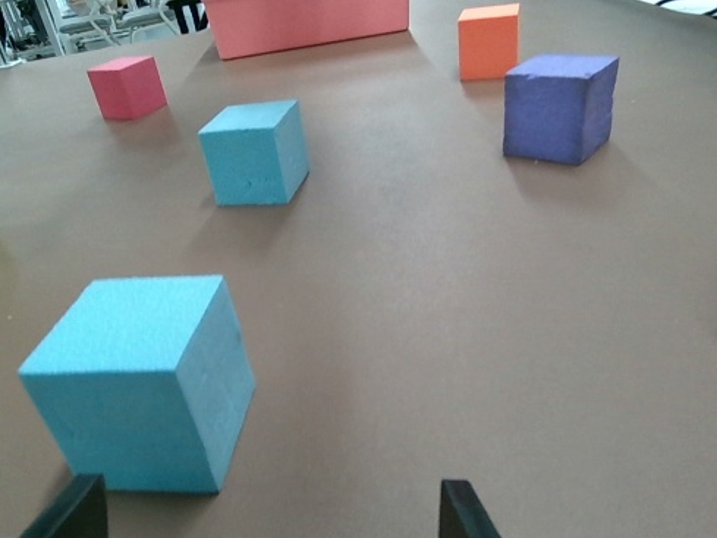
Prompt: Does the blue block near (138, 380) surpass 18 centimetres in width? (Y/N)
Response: N

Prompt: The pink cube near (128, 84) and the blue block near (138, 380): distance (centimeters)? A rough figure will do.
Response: about 58 centimetres

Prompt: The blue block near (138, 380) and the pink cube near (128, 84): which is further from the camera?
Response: the pink cube

